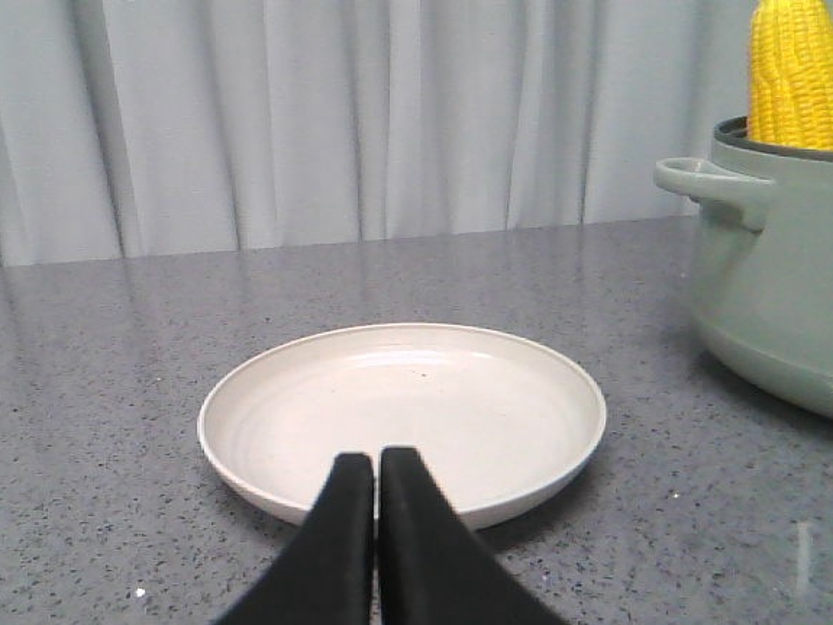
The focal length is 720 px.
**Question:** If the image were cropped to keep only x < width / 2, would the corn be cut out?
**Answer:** yes

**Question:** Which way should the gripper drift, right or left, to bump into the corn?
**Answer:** right

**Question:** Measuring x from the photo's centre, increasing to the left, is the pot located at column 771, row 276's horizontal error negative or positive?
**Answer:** negative

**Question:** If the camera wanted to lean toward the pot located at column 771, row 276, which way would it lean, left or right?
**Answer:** right

